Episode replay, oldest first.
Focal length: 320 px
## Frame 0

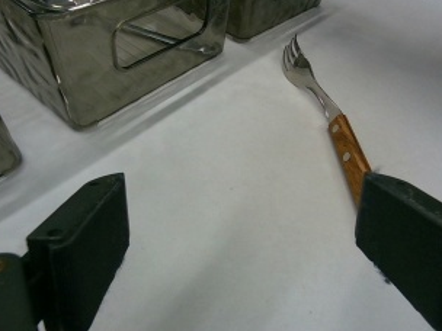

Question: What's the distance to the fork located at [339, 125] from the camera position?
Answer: 8.6 inches

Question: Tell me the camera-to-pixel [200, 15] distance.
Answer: 8.9 inches

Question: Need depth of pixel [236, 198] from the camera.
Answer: 7.3 inches

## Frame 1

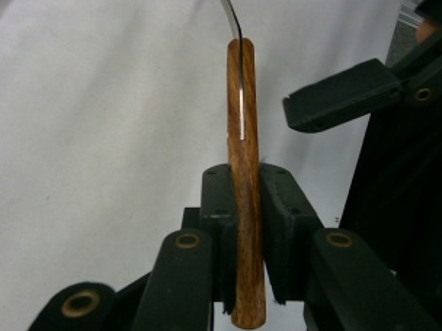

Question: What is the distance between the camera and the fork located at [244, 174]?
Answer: 3.5 inches

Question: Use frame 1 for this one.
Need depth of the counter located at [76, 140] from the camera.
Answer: 6.4 inches

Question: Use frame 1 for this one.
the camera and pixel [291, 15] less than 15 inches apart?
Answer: yes

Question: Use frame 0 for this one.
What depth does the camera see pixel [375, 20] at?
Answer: 14.3 inches

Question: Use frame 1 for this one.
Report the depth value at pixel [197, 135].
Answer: 6.8 inches

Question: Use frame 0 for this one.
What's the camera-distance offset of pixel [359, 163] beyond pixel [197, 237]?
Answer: 1.1 inches

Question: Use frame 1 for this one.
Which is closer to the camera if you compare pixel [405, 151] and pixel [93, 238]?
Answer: pixel [93, 238]

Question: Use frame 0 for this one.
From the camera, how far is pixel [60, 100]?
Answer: 7.4 inches

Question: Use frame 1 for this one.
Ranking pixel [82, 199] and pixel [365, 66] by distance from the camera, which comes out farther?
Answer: pixel [82, 199]

